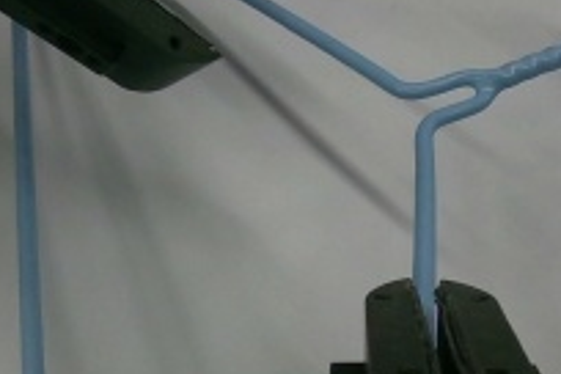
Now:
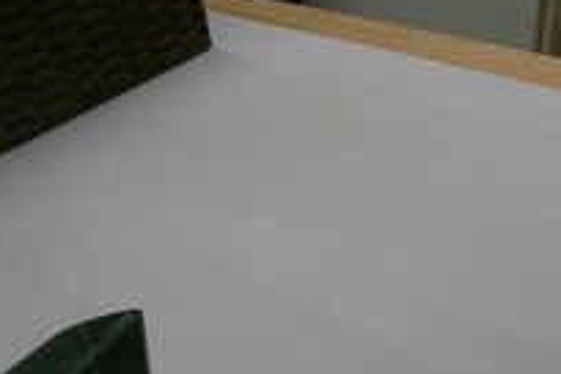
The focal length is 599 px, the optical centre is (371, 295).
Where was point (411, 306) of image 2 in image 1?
out of view
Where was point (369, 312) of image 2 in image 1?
out of view
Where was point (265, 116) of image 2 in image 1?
out of view
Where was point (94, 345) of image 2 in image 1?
on the gripper
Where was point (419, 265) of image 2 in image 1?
out of view
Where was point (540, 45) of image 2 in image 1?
out of view
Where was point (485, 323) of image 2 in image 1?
out of view
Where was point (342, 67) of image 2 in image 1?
out of view
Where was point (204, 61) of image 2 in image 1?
out of view
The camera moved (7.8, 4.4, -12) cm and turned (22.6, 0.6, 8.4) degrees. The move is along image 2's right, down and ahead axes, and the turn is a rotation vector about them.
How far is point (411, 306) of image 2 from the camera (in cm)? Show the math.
In image 1: out of view, so can't triangulate
Estimated depth ~ 27.8 cm
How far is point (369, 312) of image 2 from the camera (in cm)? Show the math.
In image 1: out of view, so can't triangulate
Estimated depth ~ 27.8 cm
